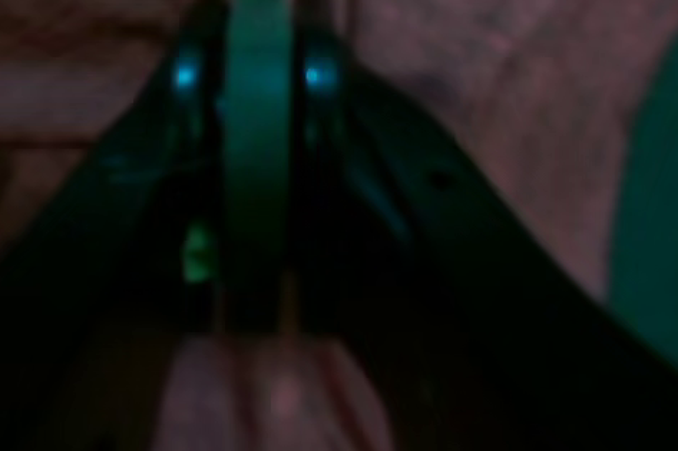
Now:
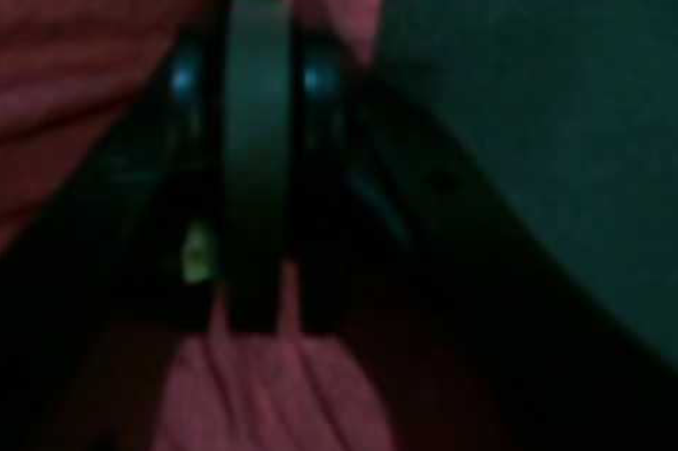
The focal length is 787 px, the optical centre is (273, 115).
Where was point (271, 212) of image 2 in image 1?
on the gripper
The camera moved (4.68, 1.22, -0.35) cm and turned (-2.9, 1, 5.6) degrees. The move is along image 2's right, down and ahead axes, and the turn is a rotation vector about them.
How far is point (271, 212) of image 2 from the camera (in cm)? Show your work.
In image 1: it moves with the camera, so can't triangulate
Depth by eye ~ 9.2 cm
